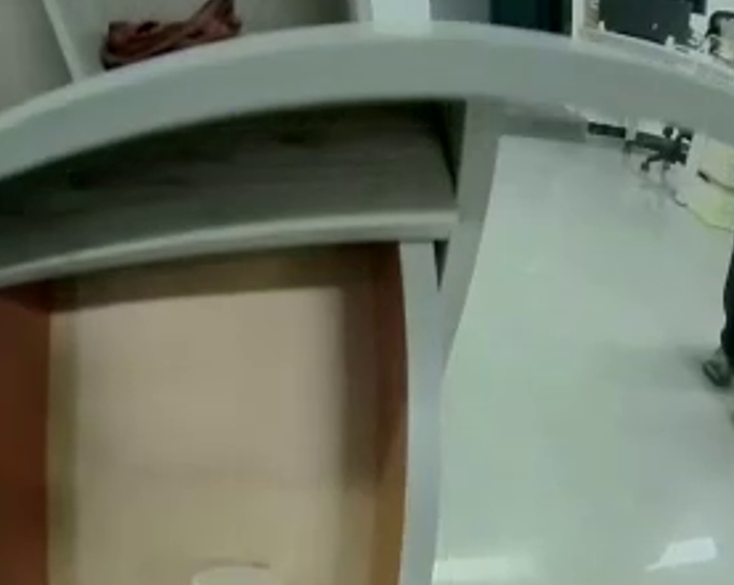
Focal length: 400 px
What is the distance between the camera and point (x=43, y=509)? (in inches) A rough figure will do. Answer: Depth: 5 inches.
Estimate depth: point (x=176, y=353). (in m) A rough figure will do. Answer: Estimated at 0.16 metres.
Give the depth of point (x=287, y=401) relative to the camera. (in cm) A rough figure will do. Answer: It's roughly 16 centimetres from the lens.
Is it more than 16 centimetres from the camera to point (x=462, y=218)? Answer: no
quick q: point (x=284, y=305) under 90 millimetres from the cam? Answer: no
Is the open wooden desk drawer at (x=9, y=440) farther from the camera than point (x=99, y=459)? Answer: no
